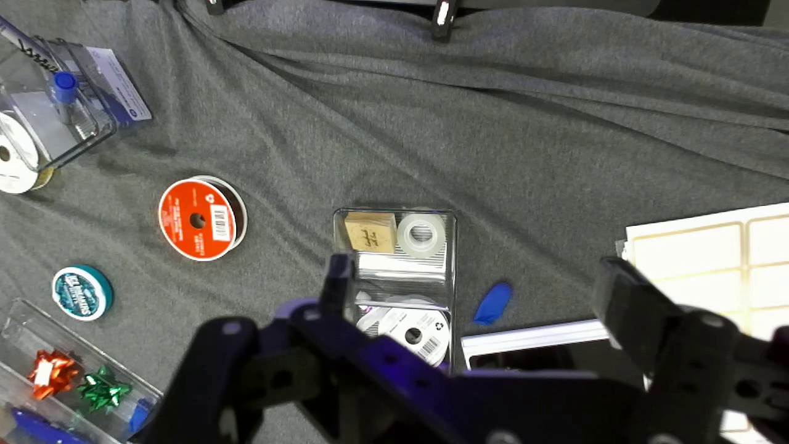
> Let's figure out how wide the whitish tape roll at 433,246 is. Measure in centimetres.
about 5 cm
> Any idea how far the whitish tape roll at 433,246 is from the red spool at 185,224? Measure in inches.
about 12 in
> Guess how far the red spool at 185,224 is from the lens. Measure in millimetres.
about 539 mm
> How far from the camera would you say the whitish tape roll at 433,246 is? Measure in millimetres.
about 506 mm
